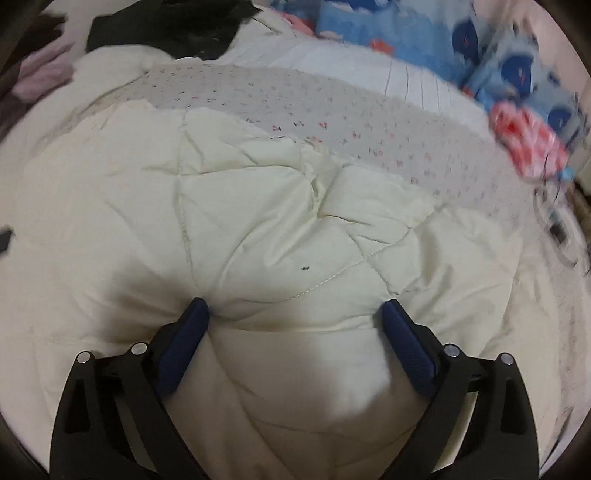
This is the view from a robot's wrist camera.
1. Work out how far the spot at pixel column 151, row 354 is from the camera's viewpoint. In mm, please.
63 mm
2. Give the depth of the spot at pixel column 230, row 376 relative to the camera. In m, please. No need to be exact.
0.09 m
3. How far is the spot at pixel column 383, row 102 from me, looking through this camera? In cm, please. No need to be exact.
40 cm
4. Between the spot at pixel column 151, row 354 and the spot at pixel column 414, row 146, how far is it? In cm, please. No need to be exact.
39 cm
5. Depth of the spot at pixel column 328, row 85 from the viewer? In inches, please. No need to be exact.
16 in
